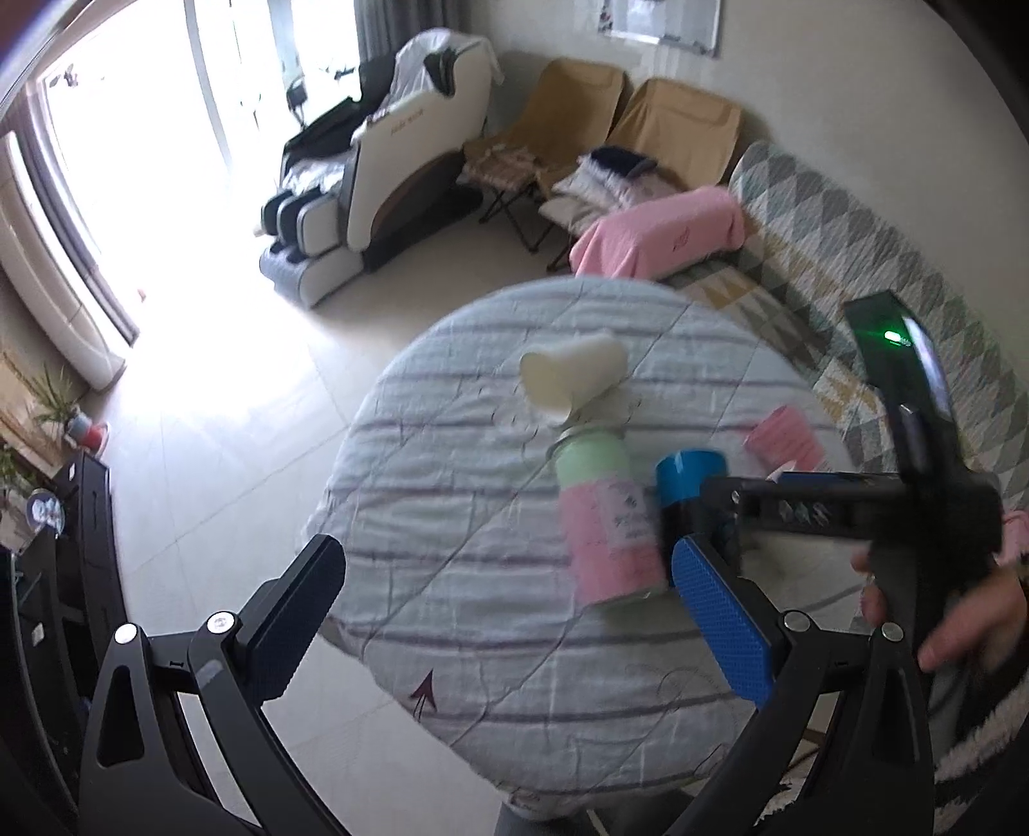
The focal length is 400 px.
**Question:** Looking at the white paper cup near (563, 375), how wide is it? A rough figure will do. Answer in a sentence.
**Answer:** That'd be about 6 centimetres.

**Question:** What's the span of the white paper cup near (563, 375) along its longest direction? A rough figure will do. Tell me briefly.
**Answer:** close to 10 centimetres

